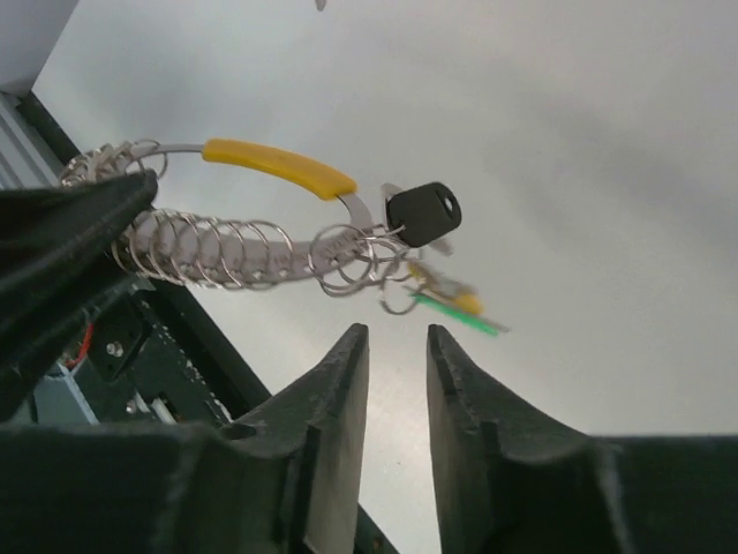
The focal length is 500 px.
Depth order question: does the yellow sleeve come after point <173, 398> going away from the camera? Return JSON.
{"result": false}
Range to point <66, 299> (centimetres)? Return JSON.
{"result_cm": 15.9}
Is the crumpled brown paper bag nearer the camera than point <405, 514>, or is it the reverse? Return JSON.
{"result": null}
